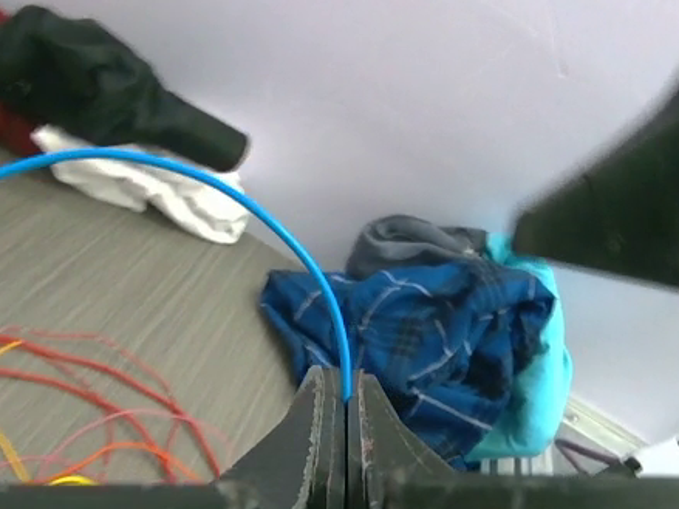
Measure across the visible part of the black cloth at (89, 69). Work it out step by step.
Real size ≈ 9.5 cm
Edge pixels: (66, 131), (105, 30)
Size in the image = √((105 − 66)² + (131 − 30)²) = 108 px
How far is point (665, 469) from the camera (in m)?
0.42
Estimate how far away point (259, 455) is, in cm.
8.9
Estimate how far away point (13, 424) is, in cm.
38.9
